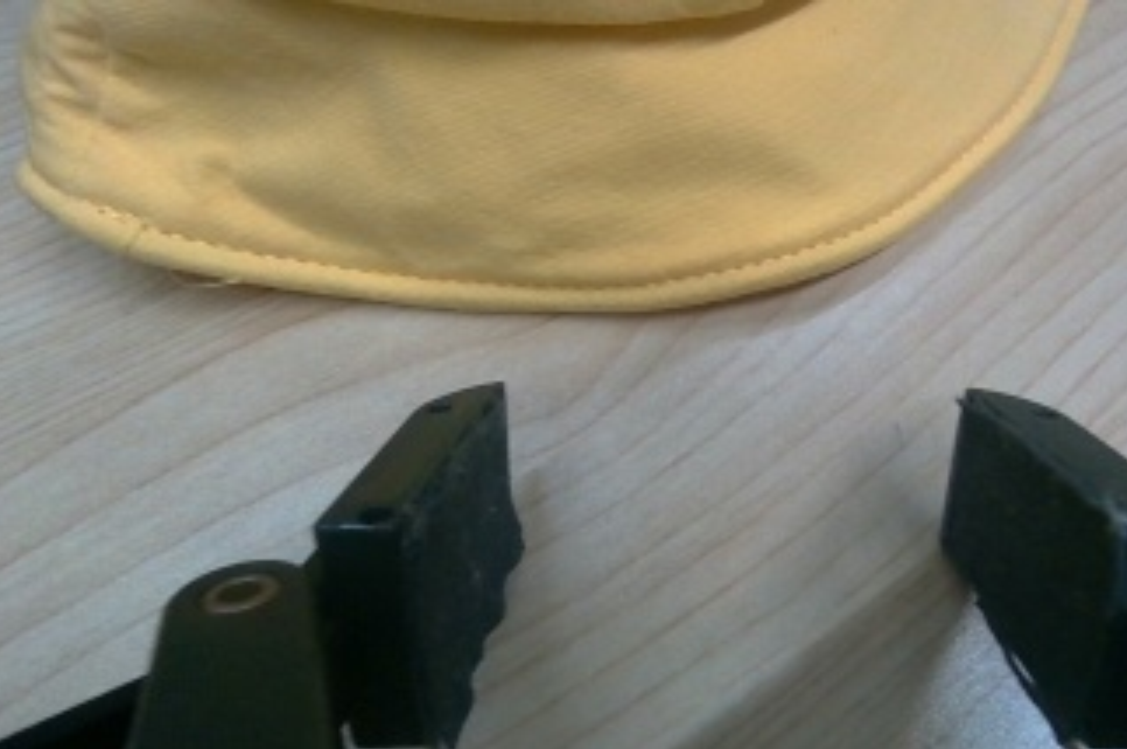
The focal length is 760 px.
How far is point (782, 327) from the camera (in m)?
0.120
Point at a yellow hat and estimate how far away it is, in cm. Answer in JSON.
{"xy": [432, 152], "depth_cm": 10.2}
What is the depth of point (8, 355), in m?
0.117
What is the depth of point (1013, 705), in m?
0.098
